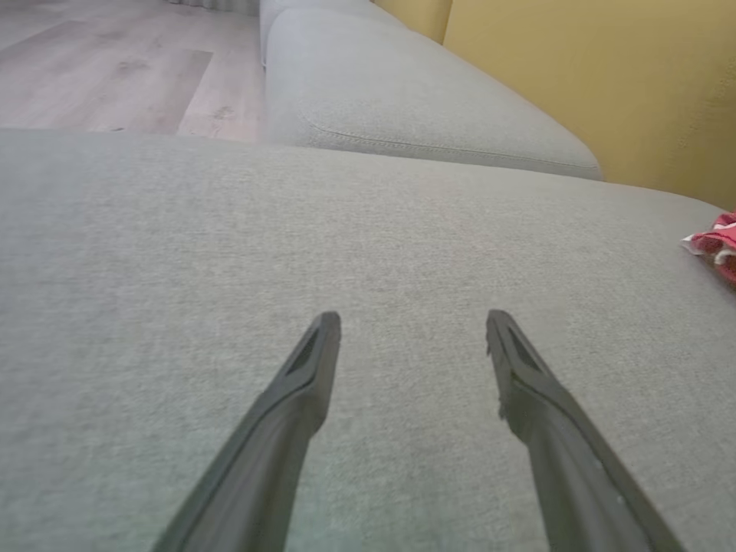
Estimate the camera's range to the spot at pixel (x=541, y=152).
57.9 centimeters.

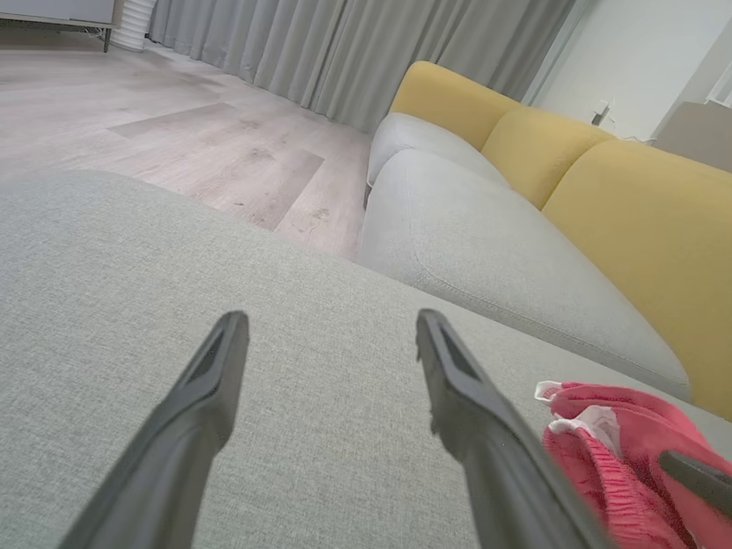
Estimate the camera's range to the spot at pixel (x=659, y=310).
94.8 centimeters.

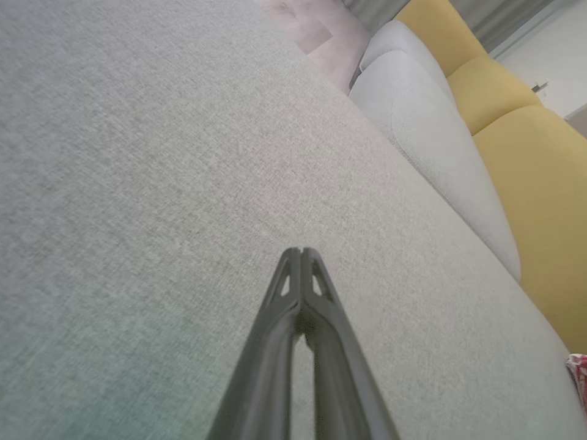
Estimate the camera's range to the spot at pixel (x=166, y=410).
10.9 centimeters.

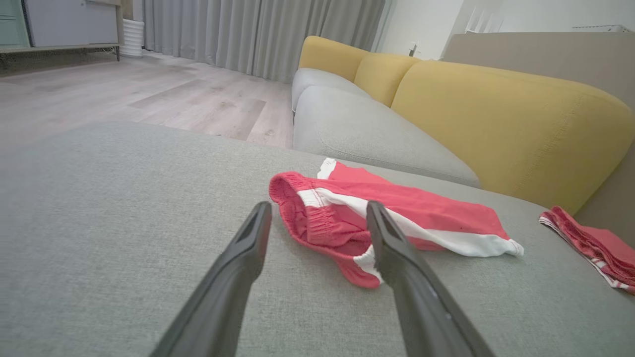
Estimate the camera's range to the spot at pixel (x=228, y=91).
227.0 centimeters.

